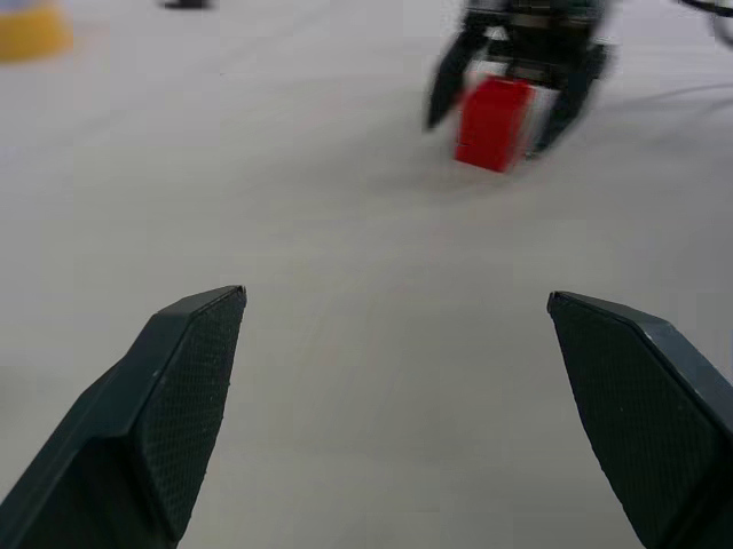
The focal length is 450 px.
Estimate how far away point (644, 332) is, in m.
0.072
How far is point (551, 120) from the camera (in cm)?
26.3
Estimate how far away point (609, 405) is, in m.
0.078
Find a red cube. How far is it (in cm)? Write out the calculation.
Position in the image: (495, 120)
Endpoints: (475, 166), (504, 79)
Apparent span = √((504 − 475)² + (166 − 79)²) = 92 px
Physical span ≈ 5.0 cm
Distance from the camera = focal length × physical span / apparent span = 450 × 5.0 / 92 = 24.5 cm
